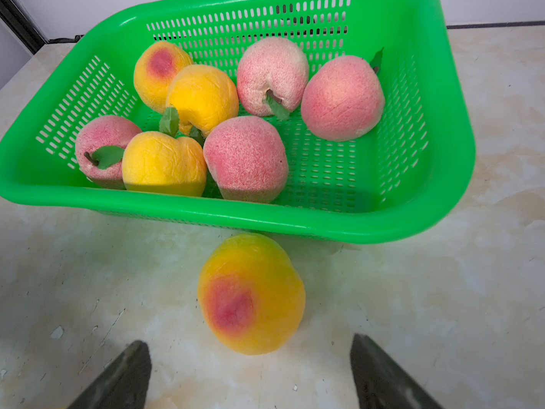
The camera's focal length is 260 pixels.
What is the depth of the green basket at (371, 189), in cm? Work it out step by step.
Physical size ≈ 37.8 cm
Opposite edges: (20, 113), (466, 113)
Size in pixels = 466 - 20 = 446 px
Depth = focal length × physical size / size in pixels = 260 × 37.8 / 446 = 22.0 cm
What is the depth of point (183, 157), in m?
0.236
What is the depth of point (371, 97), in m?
0.227
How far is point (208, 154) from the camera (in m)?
0.221
